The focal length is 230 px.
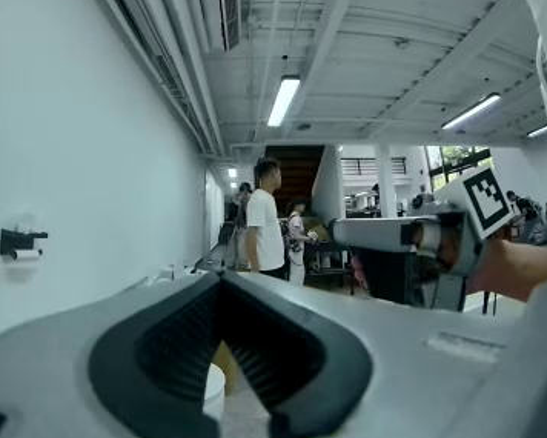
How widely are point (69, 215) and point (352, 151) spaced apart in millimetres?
4772

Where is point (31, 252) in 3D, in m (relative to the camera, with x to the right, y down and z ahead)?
(-0.882, 0.189, 0.593)

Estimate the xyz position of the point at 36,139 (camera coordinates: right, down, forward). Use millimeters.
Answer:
(-994, -292, 613)

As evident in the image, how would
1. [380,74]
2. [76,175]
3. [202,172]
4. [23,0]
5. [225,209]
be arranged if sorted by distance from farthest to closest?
[225,209], [202,172], [380,74], [76,175], [23,0]

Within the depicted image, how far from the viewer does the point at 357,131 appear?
4280mm

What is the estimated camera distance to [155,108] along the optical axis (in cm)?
196.7

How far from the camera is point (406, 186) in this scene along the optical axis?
4.966 meters

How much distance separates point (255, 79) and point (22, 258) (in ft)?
9.578

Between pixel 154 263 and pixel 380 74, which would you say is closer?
pixel 154 263

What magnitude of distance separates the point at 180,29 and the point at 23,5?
1179mm

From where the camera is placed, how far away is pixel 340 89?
297.9 centimetres

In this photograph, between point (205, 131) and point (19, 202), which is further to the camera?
point (205, 131)

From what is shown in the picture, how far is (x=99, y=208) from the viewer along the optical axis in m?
1.183

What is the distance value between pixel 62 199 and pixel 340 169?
170.56 inches

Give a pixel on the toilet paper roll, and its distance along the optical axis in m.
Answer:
(26, 255), 0.568 m

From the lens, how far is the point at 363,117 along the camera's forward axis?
383.6cm

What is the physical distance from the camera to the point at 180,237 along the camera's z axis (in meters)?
3.134

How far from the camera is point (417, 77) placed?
2.693 meters
